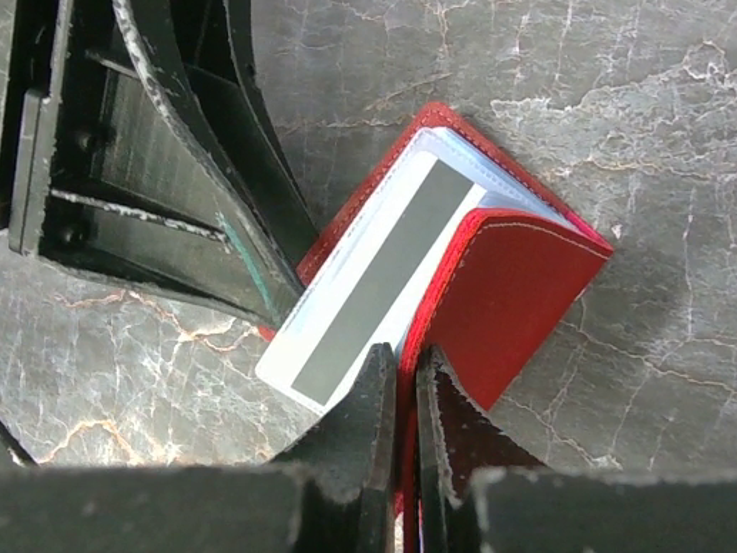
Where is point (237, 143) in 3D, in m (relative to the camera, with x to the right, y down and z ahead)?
(-0.043, -0.044, 0.208)

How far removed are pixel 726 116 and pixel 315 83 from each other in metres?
0.151

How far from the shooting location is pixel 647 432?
168mm

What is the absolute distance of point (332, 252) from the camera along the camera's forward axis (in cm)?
20.3

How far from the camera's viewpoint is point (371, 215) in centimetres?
19.8

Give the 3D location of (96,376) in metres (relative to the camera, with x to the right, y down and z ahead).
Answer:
(-0.132, 0.049, 0.310)

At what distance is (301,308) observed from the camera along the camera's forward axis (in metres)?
0.194

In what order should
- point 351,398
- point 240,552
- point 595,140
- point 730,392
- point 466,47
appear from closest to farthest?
point 240,552 < point 351,398 < point 730,392 < point 595,140 < point 466,47

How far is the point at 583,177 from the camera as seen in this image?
186 millimetres

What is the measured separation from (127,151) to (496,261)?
11.0 centimetres

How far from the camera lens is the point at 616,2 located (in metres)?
0.185

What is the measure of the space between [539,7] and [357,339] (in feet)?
0.406

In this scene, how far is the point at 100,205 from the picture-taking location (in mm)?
181

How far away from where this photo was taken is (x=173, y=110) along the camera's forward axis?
0.545 feet

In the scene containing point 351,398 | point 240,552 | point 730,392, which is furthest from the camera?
point 730,392

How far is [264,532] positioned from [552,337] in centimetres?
16.6

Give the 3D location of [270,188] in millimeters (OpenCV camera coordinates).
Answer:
(-33, -29, 211)

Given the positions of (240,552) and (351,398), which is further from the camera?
(351,398)

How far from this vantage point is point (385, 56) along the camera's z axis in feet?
0.760

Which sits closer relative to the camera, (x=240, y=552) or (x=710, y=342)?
(x=240, y=552)

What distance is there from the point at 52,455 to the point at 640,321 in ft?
0.969

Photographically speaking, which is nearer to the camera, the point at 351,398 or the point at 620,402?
the point at 351,398

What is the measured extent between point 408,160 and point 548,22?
0.214 ft
